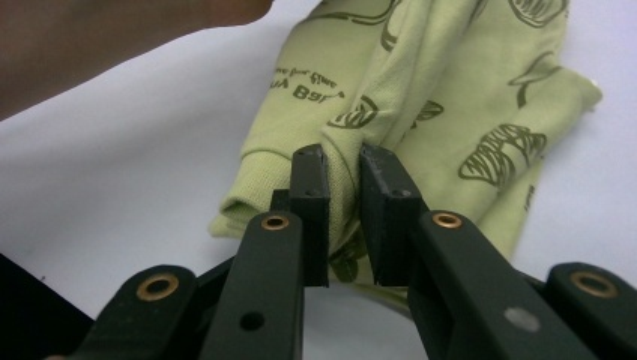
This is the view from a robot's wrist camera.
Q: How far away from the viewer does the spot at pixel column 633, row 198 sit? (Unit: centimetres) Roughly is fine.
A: about 13 centimetres
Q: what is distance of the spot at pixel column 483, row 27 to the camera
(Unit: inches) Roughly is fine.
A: about 7 inches
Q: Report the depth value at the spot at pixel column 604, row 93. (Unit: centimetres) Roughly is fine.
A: about 17 centimetres
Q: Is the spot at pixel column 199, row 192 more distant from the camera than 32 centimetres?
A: no
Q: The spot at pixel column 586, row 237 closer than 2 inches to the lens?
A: no
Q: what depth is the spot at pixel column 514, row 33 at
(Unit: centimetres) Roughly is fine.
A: about 18 centimetres
